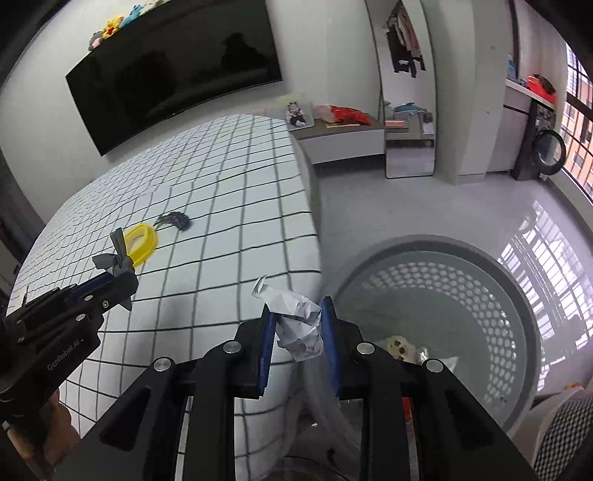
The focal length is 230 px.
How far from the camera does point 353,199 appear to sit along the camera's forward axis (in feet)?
4.409

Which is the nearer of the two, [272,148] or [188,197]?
[188,197]

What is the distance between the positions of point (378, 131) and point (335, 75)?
1.475ft

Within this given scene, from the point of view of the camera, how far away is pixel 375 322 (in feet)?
1.125

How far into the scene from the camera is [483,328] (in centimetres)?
22.3

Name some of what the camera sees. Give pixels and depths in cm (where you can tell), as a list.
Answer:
- crumpled white paper [300, 326]: 11.5 cm
- round gray basket [519, 303]

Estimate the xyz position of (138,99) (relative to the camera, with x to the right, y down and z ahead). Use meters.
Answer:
(-0.995, -0.958, 0.915)

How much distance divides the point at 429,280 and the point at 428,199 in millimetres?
1248

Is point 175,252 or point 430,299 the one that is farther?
point 430,299

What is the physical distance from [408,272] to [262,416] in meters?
0.236

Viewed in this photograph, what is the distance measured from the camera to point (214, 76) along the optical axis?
3.154 feet

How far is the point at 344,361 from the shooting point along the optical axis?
7.2 centimetres

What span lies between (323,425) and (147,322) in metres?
0.191

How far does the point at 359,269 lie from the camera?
0.757 feet

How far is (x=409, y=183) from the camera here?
1.381 meters

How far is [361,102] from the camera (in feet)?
4.063

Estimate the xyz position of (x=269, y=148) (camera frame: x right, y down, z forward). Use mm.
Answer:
(-50, -184, 372)

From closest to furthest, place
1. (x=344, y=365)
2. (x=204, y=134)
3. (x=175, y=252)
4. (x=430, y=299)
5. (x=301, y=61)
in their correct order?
(x=344, y=365)
(x=175, y=252)
(x=430, y=299)
(x=204, y=134)
(x=301, y=61)
